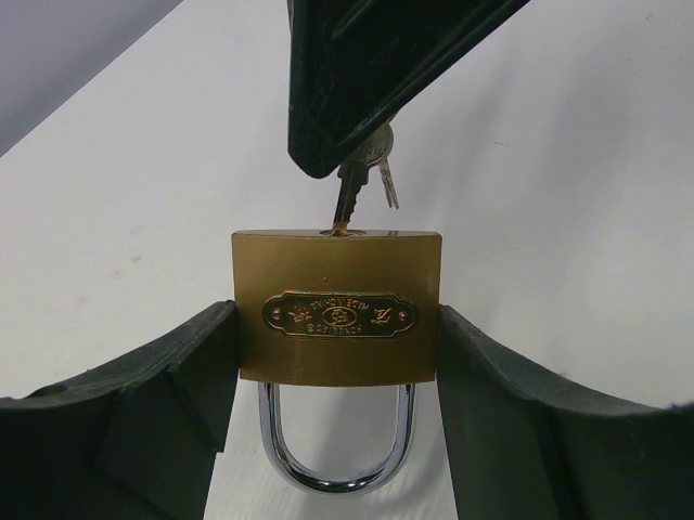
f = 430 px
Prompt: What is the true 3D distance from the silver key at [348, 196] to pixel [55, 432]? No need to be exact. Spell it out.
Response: four inches

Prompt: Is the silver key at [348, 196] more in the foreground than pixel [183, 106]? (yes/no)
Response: yes

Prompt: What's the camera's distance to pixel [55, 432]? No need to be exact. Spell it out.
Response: two inches

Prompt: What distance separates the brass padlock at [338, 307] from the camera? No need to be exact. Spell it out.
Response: five inches

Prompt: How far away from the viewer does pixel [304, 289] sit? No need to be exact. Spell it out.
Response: five inches

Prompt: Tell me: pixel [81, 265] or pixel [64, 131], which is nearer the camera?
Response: pixel [81, 265]

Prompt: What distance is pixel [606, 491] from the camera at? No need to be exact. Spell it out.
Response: two inches

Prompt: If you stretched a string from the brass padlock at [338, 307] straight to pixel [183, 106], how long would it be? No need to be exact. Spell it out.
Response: fifteen inches

